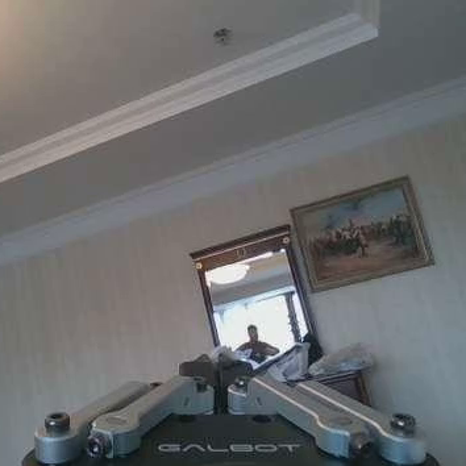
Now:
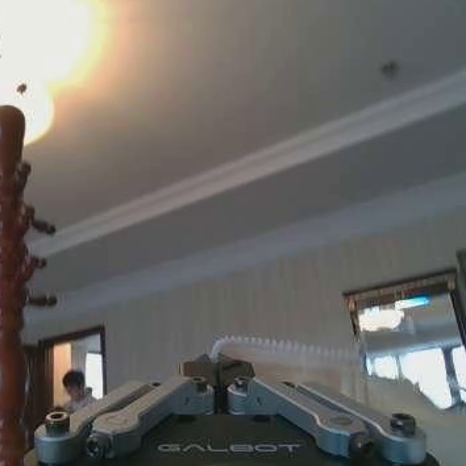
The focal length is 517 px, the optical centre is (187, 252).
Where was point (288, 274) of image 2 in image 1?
[138, 238]
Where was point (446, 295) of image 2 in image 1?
[282, 249]
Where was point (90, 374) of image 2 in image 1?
out of view
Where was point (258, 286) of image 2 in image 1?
[109, 252]
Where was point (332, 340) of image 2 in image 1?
[182, 300]
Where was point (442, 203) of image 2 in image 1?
[276, 164]
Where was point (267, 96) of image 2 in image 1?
[103, 59]
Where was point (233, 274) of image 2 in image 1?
[83, 241]
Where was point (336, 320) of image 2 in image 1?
[185, 280]
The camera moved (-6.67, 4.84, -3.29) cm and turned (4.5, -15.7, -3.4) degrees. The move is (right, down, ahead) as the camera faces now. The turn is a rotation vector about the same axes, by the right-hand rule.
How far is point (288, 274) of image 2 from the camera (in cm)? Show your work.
Same point in image 1: (138, 238)
Lens distortion: small
Without the rotation = (138, 238) rotated by (-4.5, 15.7, 3.4) degrees = (281, 280)
Disparity in x = 281 - 288 = -7 px, too small to triangulate
Estimated depth ≈ 402.0 cm
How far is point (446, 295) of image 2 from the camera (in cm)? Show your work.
Same point in image 1: (282, 249)
Lens distortion: small
Without the rotation = (282, 249) rotated by (-4.5, 15.7, 3.4) degrees = (440, 302)
Disparity in y = 302 - 295 = 7 px, too small to triangulate
Estimated depth ≈ 332.4 cm
